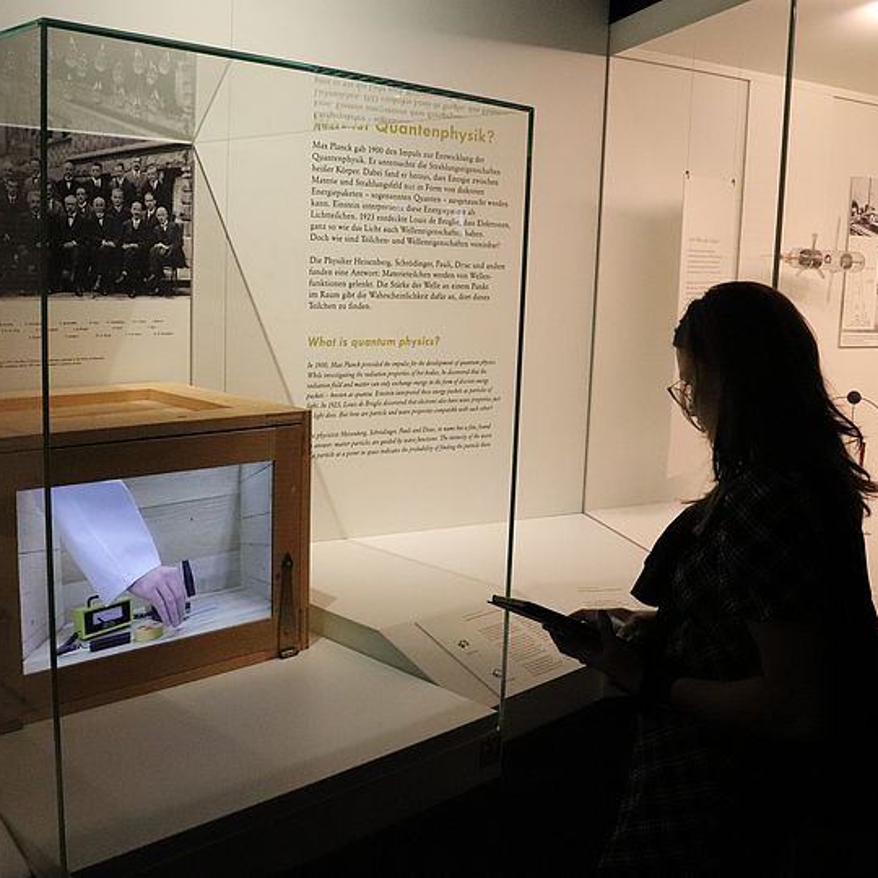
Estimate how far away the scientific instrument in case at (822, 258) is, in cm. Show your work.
Endpoints: (781, 250), (864, 265)
Physical span ≈ 28.9 cm
Span in pixels = sqrt((864 - 781)^2 + (265 - 250)^2) = 84 px
Focal length ≈ 1060 px
Distance from the camera = focal length * physical span / span in pixels = 1060 * 28.9 / 84 = 364.7 cm
